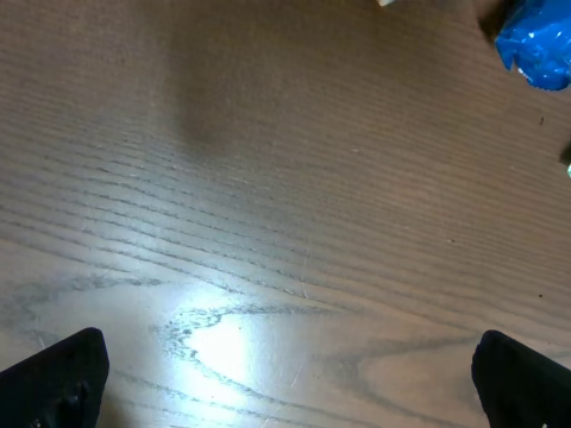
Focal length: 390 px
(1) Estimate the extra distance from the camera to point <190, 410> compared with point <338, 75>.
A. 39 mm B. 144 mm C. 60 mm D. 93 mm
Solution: A. 39 mm
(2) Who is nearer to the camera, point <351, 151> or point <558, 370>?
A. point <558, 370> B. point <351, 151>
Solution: A. point <558, 370>
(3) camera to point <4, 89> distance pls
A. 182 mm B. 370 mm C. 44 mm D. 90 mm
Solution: A. 182 mm
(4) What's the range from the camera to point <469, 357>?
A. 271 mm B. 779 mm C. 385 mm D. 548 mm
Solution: A. 271 mm
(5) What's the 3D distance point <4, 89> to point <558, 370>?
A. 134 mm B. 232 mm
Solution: B. 232 mm
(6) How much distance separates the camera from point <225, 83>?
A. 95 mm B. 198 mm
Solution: B. 198 mm
